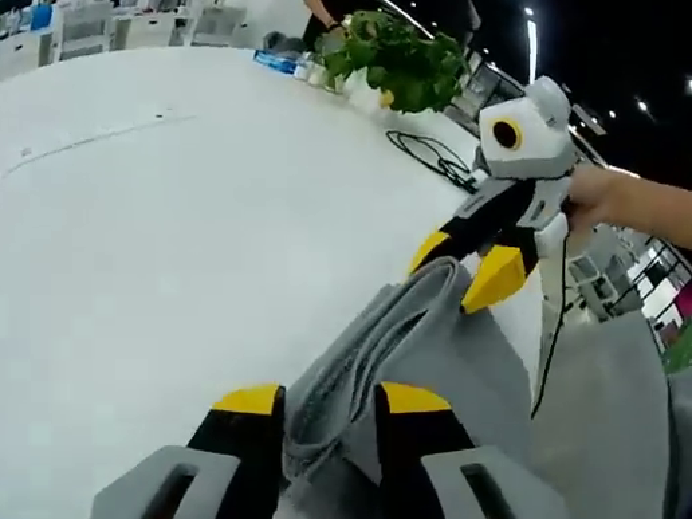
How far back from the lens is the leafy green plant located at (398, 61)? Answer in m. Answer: Roughly 0.521 meters.
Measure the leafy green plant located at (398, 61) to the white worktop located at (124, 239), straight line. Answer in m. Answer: Roughly 0.629 meters.
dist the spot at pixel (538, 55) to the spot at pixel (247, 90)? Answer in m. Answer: Roughly 5.841 meters.
